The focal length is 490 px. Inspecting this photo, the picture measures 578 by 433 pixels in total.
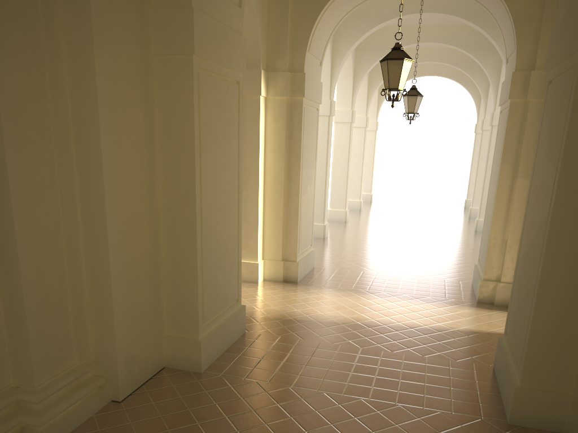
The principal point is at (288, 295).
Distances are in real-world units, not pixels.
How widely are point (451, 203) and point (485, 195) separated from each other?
9635 mm

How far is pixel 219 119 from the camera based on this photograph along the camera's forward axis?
231 inches

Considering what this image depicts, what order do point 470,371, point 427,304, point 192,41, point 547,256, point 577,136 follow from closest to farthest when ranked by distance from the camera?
1. point 577,136
2. point 547,256
3. point 192,41
4. point 470,371
5. point 427,304

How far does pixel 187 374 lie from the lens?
601cm

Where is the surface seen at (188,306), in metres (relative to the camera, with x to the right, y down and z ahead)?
(-1.21, 0.14, 5.92)

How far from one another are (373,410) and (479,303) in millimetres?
4830

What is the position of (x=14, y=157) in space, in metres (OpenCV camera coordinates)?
(-2.24, -1.13, 4.04)

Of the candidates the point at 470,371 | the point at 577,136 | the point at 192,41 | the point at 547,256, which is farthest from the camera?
the point at 470,371

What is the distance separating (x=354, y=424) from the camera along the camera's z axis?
5.05m

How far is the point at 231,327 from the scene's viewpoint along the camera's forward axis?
6.87 m

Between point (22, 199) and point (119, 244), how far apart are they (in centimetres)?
101

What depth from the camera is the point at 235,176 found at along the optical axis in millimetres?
6511

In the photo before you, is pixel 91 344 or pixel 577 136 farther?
pixel 91 344

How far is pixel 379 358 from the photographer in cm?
665

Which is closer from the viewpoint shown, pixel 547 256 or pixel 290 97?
pixel 547 256

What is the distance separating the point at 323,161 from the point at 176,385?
10411 mm

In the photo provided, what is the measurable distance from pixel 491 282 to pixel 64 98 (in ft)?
24.9

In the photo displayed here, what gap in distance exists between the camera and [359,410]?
533 cm

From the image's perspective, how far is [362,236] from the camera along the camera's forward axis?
1578 cm

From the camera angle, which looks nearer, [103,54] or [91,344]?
[103,54]

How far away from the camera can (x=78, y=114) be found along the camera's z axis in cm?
452

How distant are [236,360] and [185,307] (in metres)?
1.03

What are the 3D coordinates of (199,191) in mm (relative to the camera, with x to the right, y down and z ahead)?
(-1008, -1166, 5572)
